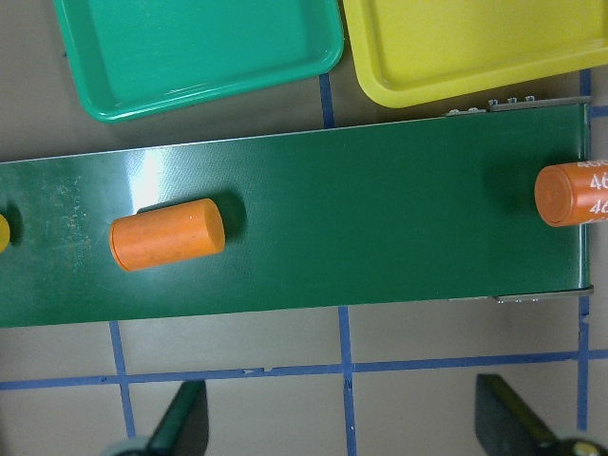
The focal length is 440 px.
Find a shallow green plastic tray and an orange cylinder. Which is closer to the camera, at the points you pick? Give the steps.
Shallow green plastic tray: pixel (144, 57), depth ≈ 42.5 cm
Orange cylinder: pixel (182, 232), depth ≈ 35.2 cm
Compare the depths: 35.2 < 42.5
Answer: orange cylinder
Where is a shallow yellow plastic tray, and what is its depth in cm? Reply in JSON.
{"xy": [421, 51], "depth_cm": 40.6}
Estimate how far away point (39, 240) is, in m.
0.392
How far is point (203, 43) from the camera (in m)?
0.419
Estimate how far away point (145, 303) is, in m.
0.393
